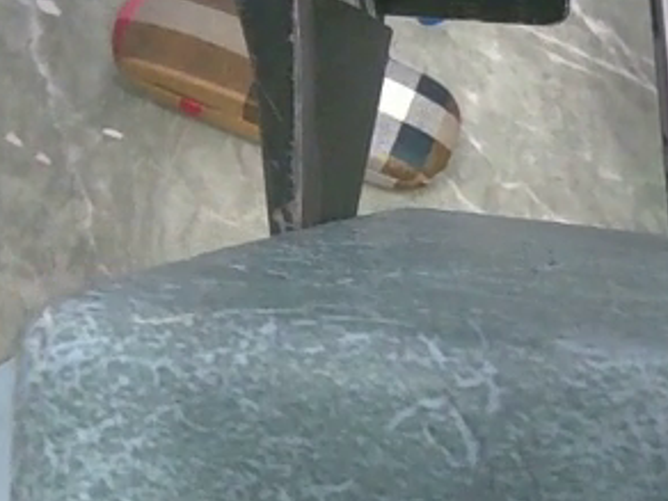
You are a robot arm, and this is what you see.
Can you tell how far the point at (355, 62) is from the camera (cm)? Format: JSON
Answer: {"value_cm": 18.4}
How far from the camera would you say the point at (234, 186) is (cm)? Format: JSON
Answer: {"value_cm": 48.1}
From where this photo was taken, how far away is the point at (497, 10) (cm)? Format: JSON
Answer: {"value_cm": 20.6}
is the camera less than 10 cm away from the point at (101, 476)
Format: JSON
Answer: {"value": true}
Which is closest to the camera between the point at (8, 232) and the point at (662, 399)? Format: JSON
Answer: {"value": "point at (662, 399)"}
